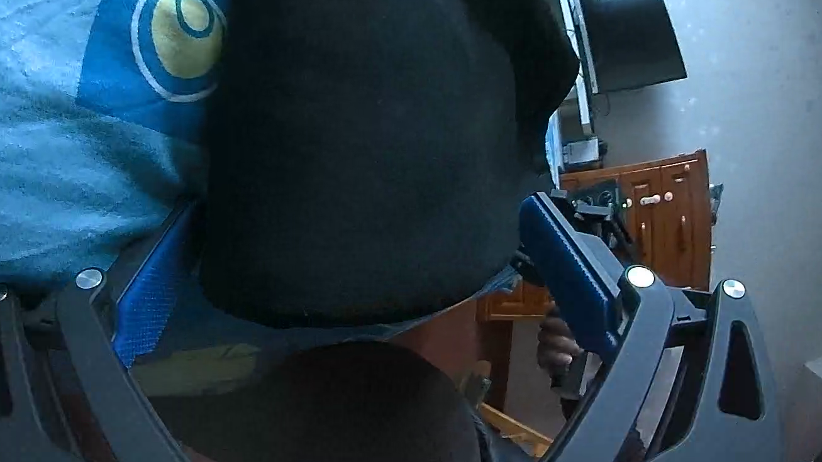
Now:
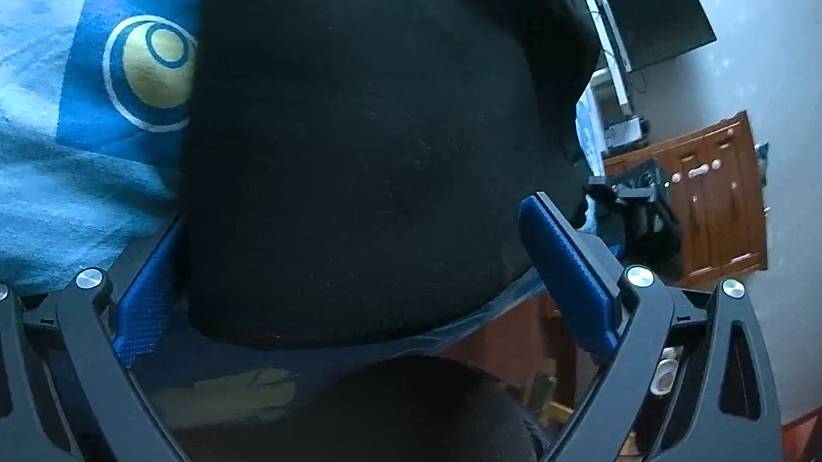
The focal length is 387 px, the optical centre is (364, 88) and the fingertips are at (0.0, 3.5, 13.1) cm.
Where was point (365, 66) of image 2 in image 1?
[379, 57]
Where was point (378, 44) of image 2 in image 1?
[392, 39]
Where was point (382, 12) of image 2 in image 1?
[399, 11]
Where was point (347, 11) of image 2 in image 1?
[371, 5]
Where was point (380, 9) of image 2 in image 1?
[398, 8]
